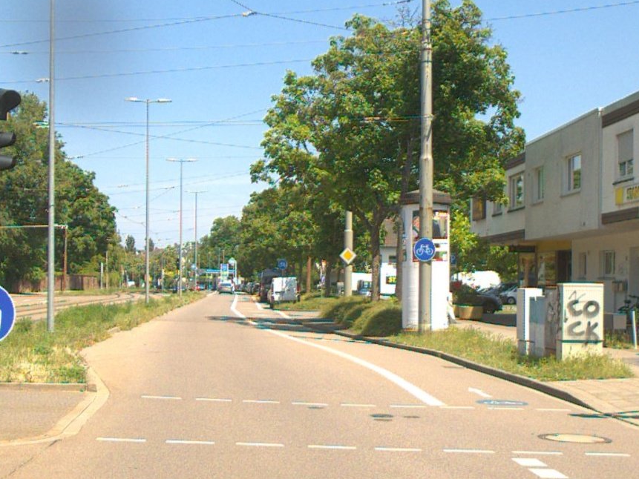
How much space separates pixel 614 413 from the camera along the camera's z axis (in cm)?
1605

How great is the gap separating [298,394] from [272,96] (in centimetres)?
3424

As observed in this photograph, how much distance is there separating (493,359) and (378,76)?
17817mm

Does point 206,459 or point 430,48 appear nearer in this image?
point 206,459

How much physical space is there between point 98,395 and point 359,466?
6434 mm

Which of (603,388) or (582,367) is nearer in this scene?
(603,388)

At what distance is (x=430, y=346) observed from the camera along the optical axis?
30967 millimetres

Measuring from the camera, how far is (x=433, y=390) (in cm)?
1890

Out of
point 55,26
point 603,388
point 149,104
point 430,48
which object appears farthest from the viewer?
point 149,104

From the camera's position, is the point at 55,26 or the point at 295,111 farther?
the point at 295,111

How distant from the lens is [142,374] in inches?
791

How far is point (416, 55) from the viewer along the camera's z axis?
3828 centimetres

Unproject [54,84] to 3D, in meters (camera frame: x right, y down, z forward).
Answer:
(-6.54, -3.65, 29.51)

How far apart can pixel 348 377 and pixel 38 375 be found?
233 inches

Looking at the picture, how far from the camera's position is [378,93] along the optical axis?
41502 mm

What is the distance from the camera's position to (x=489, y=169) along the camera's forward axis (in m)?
45.0

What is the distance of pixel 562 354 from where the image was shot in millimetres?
21708

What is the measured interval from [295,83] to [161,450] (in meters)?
38.4

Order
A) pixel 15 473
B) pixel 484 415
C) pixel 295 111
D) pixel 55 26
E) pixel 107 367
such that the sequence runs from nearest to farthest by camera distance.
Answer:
pixel 15 473
pixel 484 415
pixel 107 367
pixel 55 26
pixel 295 111

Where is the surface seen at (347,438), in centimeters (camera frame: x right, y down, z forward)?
(30, 204, 1281)

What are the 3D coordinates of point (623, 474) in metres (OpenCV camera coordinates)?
(2.73, 2.01, 10.77)

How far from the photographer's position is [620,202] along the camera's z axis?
123ft

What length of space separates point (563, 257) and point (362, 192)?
46.8ft
